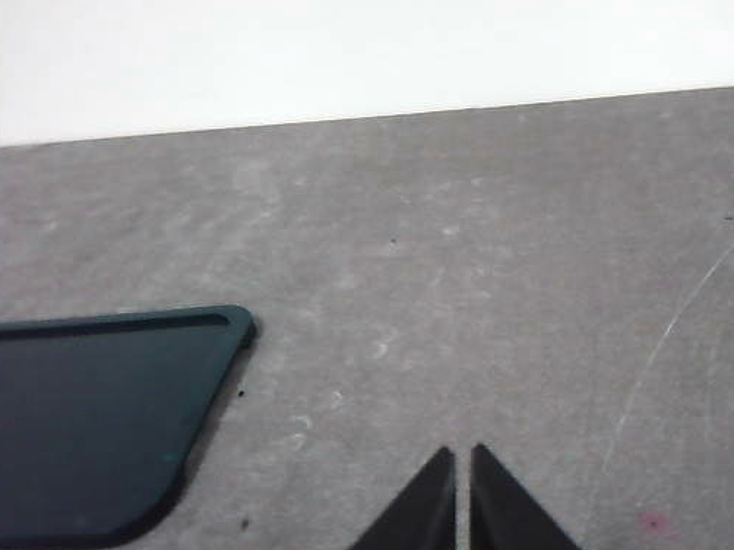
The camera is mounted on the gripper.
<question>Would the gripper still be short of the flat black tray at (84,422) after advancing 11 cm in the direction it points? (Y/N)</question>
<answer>Y.</answer>
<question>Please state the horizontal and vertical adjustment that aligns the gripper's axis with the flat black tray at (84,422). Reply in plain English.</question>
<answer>You'd move 18.2 cm to the left and 9.5 cm down.</answer>
